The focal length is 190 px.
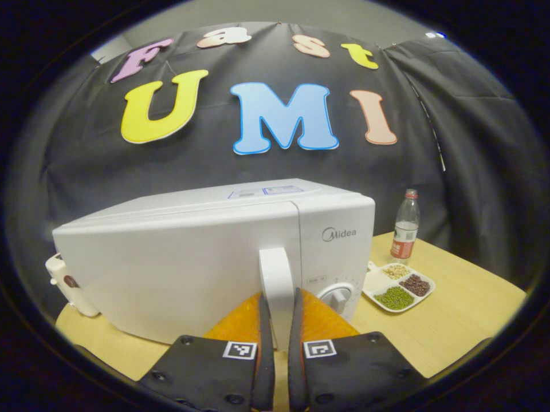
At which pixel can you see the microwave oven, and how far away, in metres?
[213, 257], 0.141 metres

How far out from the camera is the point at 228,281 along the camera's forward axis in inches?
5.81

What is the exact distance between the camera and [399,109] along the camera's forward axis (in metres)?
0.633

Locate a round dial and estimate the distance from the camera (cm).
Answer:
(336, 296), 15.6 cm

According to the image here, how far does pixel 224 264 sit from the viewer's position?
143 mm

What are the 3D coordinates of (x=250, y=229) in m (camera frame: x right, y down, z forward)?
(-0.019, 0.021, 0.140)

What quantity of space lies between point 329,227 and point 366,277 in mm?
317

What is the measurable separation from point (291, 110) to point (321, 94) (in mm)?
161

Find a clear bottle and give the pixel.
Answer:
(405, 226)

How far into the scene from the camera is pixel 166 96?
18.06 inches

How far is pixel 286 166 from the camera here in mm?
581

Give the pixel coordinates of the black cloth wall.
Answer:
(461, 143)

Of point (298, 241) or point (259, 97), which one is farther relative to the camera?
point (259, 97)

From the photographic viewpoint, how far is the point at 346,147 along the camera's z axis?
1.980 feet

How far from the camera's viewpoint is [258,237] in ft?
0.465

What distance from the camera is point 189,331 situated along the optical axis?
0.516ft

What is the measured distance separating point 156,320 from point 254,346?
0.182m

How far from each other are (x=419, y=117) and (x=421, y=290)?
100.3cm

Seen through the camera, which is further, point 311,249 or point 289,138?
point 289,138

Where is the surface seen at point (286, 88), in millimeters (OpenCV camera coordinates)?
(41, -490, 544)

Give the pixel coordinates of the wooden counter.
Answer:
(461,320)
